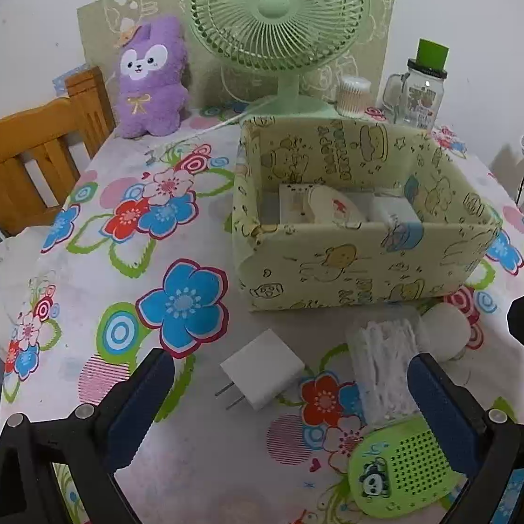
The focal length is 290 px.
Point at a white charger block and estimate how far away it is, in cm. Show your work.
Pixel: (266, 365)
Endpoints: (245, 345), (282, 390)
Size in pixels = √((282 - 245)² + (390 - 345)²) = 58 px
True size ≈ 4.1 cm
Depth = focal length · true size / size in pixels = 290 · 4.1 / 58 = 20.5 cm
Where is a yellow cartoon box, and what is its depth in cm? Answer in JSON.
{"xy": [367, 262], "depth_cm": 18.3}
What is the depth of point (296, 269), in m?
0.185
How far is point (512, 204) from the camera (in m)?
0.366
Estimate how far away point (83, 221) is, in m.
0.299
